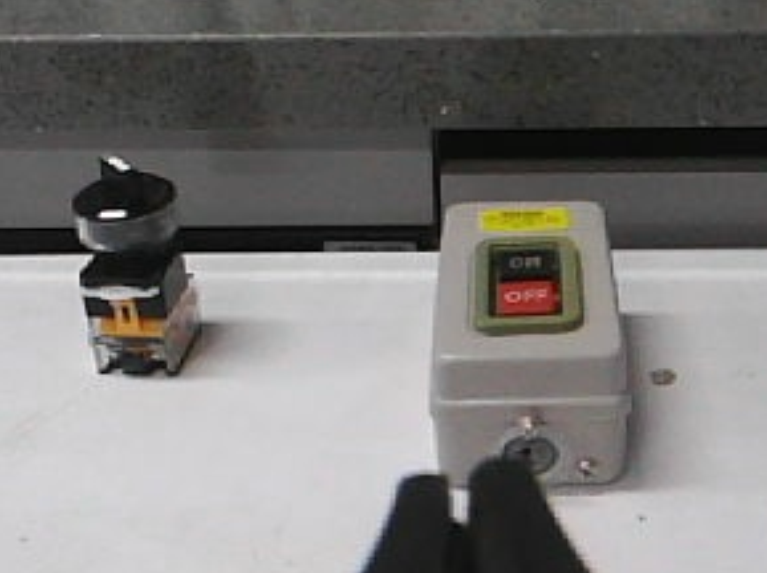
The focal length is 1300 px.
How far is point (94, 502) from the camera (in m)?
0.40
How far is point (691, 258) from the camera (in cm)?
52.2
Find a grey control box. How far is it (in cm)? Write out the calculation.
Pixel: (529, 348)
Endpoints: (433, 343), (625, 343)
Apparent span = 625 - 433 = 192 px
Physical span ≈ 5.6 cm
Depth = focal length × physical span / apparent span = 1300 × 5.6 / 192 = 37.9 cm
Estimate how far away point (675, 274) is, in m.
0.51
